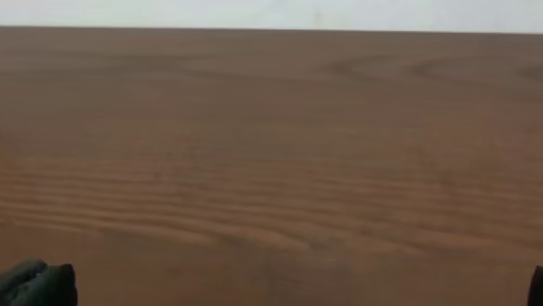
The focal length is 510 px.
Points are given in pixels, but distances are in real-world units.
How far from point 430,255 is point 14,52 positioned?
0.530 m

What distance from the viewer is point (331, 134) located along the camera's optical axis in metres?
0.429

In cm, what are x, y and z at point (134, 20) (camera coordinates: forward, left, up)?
(64.5, 17.4, 16.9)

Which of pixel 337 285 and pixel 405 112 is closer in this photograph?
pixel 337 285

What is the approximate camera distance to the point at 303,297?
297mm

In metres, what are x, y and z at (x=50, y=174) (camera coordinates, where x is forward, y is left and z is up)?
(0.409, 0.172, -0.016)

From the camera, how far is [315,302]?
0.962 feet

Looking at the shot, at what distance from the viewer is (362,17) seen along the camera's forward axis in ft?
1.947

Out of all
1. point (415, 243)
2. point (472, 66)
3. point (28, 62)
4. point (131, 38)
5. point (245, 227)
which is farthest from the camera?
point (131, 38)

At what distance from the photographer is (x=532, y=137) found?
40.4cm

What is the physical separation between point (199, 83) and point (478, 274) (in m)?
0.327

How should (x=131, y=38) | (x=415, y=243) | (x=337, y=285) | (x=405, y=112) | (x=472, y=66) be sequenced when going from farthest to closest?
(x=131, y=38), (x=472, y=66), (x=405, y=112), (x=415, y=243), (x=337, y=285)

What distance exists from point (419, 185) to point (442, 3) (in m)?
0.297

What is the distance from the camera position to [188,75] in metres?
0.532

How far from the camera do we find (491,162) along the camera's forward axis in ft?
1.253

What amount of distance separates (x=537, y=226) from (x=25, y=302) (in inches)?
12.75

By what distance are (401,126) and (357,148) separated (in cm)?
5.0

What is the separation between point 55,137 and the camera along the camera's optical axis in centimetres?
45.2

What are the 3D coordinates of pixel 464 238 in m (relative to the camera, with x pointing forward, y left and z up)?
(0.323, -0.125, -0.055)

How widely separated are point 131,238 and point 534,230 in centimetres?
26.5

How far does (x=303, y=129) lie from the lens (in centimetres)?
43.6

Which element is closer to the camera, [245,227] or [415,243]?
[415,243]
